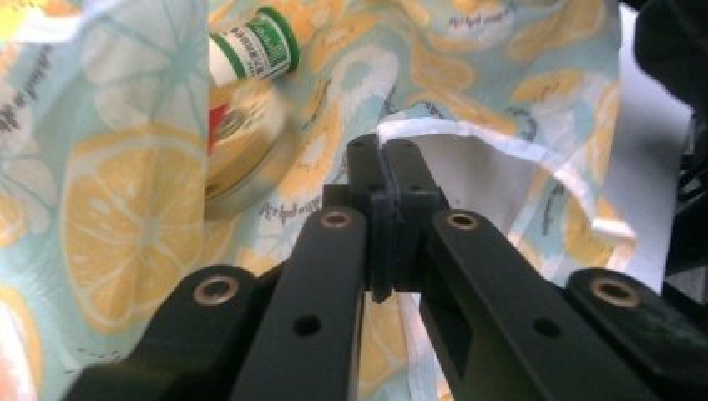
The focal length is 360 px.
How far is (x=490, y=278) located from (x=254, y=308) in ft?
0.127

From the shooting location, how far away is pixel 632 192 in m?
0.274

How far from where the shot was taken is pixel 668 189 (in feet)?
0.941

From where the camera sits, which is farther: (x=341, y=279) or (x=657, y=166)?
(x=657, y=166)

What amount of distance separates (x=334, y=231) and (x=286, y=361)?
0.031 metres

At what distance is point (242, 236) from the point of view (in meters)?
0.186

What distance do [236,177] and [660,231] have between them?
30.1 centimetres

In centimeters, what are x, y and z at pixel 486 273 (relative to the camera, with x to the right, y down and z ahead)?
(2.3, 1.2, 6.1)

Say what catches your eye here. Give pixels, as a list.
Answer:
- green cap [254,50]
- round tin [247,146]

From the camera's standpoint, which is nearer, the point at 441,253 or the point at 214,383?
the point at 214,383

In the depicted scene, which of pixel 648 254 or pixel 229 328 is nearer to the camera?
pixel 229 328

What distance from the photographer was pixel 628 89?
0.327 meters

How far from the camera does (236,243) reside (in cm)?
18.5

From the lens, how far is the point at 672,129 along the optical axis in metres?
0.319

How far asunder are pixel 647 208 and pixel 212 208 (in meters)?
0.307

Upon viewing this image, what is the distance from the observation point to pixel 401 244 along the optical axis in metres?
0.084

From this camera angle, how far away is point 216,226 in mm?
187

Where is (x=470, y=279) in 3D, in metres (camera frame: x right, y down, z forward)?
(0.019, 0.013, 0.061)
